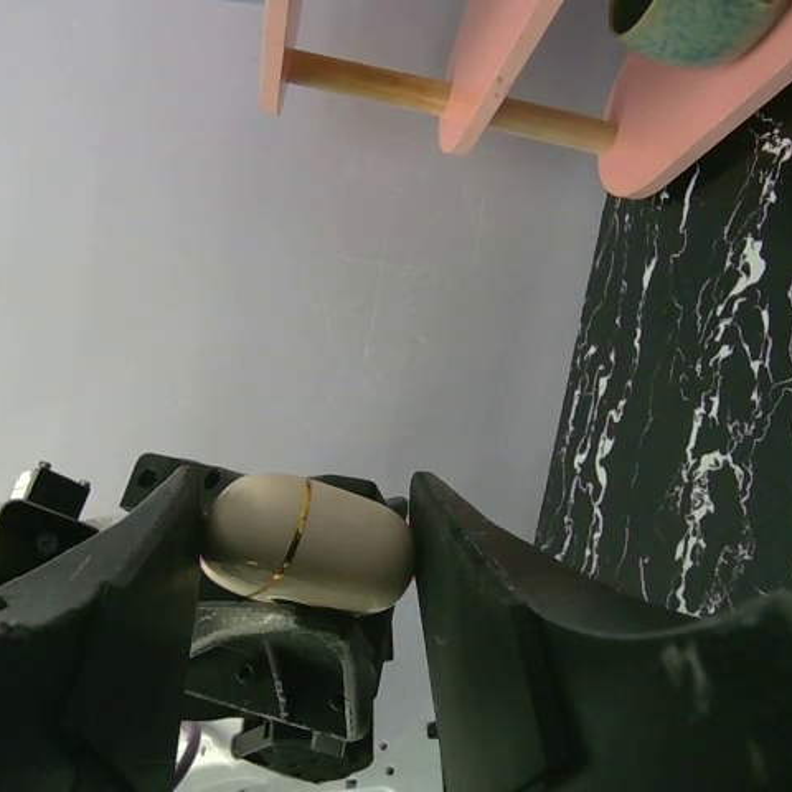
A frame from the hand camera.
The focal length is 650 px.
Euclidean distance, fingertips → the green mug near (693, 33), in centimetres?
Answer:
44.9
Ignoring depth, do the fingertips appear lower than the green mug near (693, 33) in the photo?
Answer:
yes
